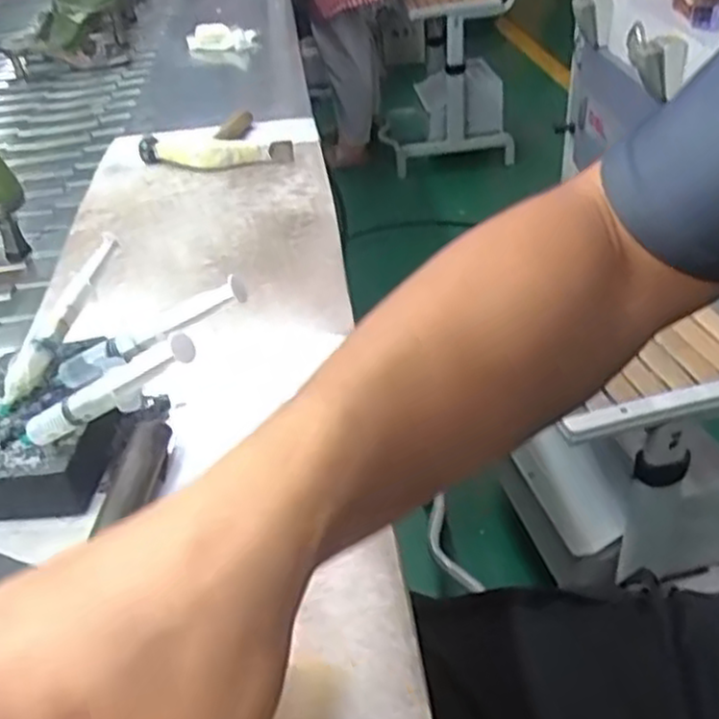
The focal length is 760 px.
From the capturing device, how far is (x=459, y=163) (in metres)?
2.539

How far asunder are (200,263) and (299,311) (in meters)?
0.110

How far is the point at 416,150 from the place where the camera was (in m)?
2.621

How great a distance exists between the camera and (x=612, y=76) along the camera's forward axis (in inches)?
70.95

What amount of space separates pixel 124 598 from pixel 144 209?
604 millimetres

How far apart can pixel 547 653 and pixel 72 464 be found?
0.324m

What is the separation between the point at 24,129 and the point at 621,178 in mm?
1142

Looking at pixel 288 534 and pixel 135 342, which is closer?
pixel 288 534

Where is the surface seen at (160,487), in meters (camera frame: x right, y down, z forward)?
(-0.116, 0.074, 0.438)

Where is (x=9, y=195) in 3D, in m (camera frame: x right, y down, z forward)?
(-0.375, -0.175, 0.800)

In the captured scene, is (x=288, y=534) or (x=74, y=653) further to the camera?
(x=288, y=534)

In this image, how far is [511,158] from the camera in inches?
102.73

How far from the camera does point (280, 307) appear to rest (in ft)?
1.947

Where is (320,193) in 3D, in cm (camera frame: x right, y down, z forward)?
(-3.9, -16.5, 75.7)

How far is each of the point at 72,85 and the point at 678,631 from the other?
1.399 m

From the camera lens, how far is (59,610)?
0.609ft

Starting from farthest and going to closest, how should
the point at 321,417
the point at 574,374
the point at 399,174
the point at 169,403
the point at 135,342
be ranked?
the point at 399,174 → the point at 169,403 → the point at 135,342 → the point at 574,374 → the point at 321,417

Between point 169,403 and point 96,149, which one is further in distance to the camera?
point 96,149

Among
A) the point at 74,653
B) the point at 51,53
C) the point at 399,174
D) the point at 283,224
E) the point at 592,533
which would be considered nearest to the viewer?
the point at 74,653

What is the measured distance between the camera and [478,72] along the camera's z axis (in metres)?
2.559

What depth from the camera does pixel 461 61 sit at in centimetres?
250.0

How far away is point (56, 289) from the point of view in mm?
652

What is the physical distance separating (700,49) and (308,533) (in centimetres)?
149.9
